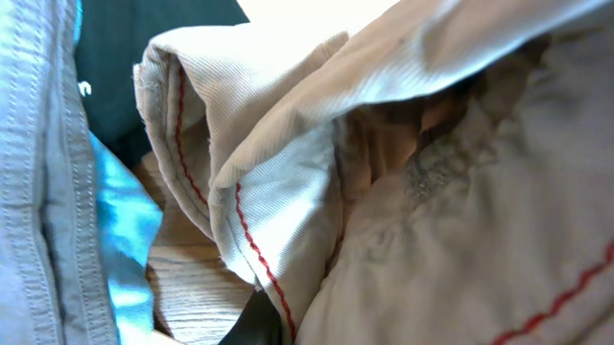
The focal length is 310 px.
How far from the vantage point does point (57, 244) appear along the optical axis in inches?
6.26

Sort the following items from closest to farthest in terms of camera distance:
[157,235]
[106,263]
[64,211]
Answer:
[64,211], [106,263], [157,235]

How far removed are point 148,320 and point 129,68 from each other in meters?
0.156

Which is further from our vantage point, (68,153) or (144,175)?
(144,175)

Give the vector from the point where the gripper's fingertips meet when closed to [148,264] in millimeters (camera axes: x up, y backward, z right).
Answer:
(-28, -115, -108)

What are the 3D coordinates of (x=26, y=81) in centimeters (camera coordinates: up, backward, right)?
(4.0, -13.5, -12.3)

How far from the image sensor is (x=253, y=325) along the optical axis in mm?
60

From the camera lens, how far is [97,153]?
17.1 cm

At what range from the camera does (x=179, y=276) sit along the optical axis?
0.217 meters

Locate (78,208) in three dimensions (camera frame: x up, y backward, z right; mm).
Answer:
(-18, -157, -117)

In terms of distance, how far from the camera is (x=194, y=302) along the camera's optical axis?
22.1 centimetres

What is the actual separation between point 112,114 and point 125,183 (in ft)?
0.137

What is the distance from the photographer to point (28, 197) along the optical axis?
0.140 meters

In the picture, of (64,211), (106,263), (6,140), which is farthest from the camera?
(106,263)

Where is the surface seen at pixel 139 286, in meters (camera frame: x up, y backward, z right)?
(-0.072, -0.198, -0.108)

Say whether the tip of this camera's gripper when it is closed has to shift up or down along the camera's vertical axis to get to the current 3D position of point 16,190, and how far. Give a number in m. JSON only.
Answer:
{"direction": "up", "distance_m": 0.026}

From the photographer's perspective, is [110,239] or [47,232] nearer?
[47,232]

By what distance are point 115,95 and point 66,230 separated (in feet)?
0.250

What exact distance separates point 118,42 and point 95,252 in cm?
11.9

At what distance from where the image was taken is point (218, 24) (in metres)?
0.199

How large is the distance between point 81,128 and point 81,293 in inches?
3.68

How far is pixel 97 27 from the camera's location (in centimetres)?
16.5

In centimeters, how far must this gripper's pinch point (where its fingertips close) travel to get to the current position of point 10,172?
14.0

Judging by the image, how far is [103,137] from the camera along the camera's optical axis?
17.3 centimetres

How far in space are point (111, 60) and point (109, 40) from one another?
0.42 inches

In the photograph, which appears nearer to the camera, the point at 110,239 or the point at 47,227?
the point at 47,227
